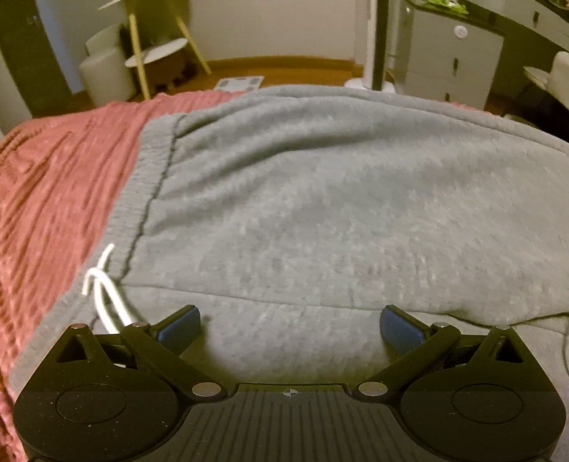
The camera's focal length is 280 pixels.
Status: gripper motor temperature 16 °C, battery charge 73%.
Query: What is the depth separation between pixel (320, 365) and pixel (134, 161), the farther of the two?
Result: 13.9 centimetres
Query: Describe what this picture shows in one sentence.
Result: A gray garment with a white drawstring lies on a pink ribbed blanket in front of a black gripper with two blue-tipped fingers.
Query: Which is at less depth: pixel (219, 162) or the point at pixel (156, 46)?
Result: pixel (219, 162)
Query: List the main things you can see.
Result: Gray garment, white drawstring, pink blanket, black gripper, furniture
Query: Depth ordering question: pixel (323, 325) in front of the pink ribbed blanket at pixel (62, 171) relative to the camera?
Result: yes
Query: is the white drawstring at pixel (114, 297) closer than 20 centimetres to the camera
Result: yes
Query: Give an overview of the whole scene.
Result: A gray garment is spread out over a pink ribbed blanket, with a white drawstring showing on its left side. A black gripper with blue fingertips reaches in from the bottom edge. Behind the blanket are a wooden-looking floor, a light wall and some furniture, including a piece with yellow legs.
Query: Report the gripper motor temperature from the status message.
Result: 16 °C
